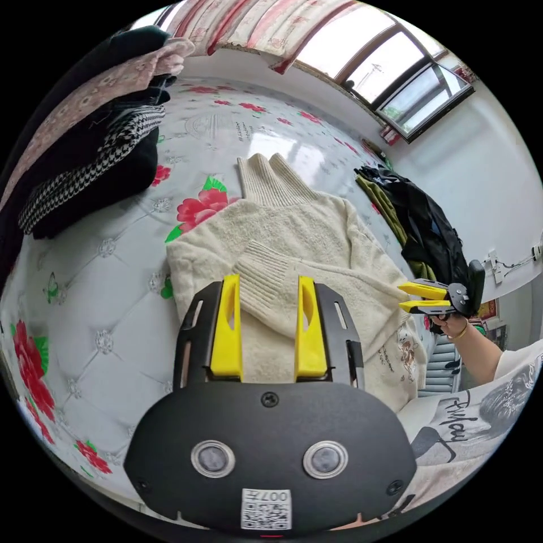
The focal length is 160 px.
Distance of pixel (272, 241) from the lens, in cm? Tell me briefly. I'd say 28.4 centimetres.
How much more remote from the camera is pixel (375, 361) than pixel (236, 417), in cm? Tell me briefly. Roughly 25.3 centimetres.
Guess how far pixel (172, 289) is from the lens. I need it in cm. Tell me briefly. Somewhere near 20.8 centimetres.
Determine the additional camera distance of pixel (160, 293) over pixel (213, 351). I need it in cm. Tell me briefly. Roughly 13.2 centimetres farther from the camera.
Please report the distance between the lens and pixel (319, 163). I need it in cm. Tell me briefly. Looks like 53.1 centimetres.
